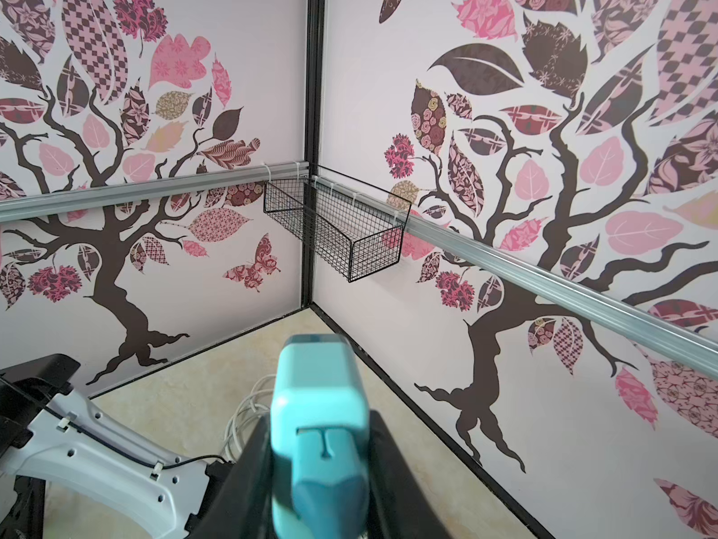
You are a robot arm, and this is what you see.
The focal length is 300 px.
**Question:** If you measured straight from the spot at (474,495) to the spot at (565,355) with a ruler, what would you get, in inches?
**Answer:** 12.4 in.

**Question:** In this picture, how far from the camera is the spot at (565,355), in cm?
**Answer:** 54.6 cm.

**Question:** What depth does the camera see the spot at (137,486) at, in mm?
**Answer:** 285 mm.

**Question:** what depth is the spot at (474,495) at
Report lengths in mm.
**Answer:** 637 mm.

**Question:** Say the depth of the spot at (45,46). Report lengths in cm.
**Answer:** 42.5 cm.

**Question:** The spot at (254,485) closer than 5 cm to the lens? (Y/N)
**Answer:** N.

